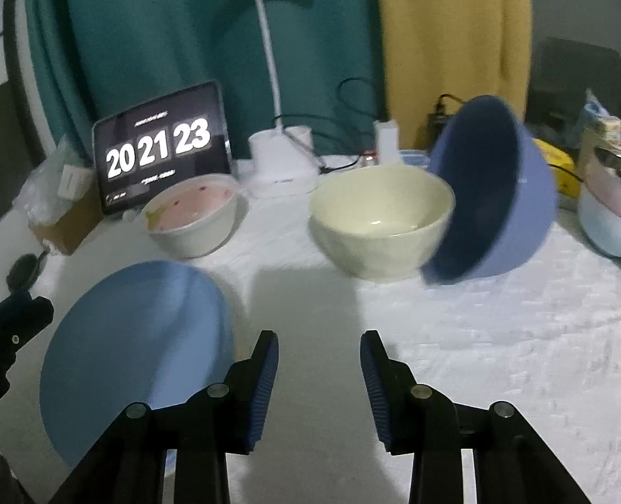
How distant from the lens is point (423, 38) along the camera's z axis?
0.27 metres

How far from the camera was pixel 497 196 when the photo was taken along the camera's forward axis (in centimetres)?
19.2

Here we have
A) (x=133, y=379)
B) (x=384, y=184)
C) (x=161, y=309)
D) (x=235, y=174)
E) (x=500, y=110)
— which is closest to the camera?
(x=500, y=110)

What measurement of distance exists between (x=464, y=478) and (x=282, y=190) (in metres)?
0.37

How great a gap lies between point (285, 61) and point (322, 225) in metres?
0.29

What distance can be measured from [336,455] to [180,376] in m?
0.12

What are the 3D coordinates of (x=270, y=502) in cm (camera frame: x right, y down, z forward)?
(-2.5, 14.6, 11.5)

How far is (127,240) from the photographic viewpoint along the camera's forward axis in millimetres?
351

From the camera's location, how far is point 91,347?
8.11 inches

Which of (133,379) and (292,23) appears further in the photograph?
(292,23)

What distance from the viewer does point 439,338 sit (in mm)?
188

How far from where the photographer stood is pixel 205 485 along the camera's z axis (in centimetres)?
4.0

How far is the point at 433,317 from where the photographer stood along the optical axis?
204 millimetres

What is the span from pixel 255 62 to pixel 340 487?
0.49 meters

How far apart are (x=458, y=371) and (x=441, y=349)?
0.074 feet

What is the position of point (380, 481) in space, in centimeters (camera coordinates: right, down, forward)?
(3.9, 13.2, 11.9)

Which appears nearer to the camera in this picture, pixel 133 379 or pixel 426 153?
pixel 133 379

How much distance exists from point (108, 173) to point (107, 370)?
0.35 metres

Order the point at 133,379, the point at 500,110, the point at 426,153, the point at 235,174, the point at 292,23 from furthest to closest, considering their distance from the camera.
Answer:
the point at 235,174 → the point at 426,153 → the point at 292,23 → the point at 133,379 → the point at 500,110

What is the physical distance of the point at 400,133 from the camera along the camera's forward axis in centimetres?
39.0

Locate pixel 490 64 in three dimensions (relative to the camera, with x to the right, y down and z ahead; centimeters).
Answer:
(24.6, -26.6, 26.8)

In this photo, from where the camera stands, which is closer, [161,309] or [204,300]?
[204,300]

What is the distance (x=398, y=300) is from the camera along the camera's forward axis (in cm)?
22.3
